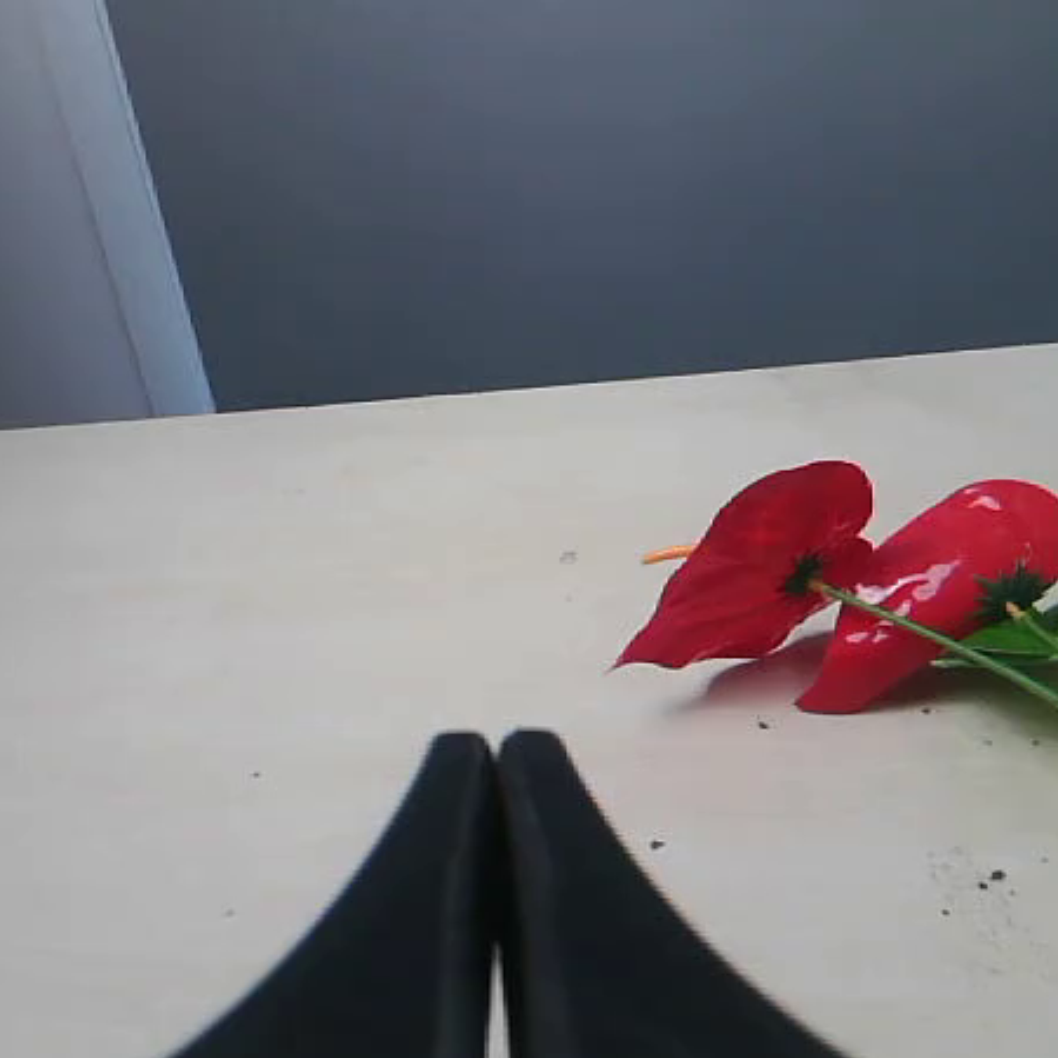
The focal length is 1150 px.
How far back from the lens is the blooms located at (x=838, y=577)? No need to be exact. 42 cm, roughly.
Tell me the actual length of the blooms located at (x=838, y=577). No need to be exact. I make the blooms located at (x=838, y=577) about 10 cm.
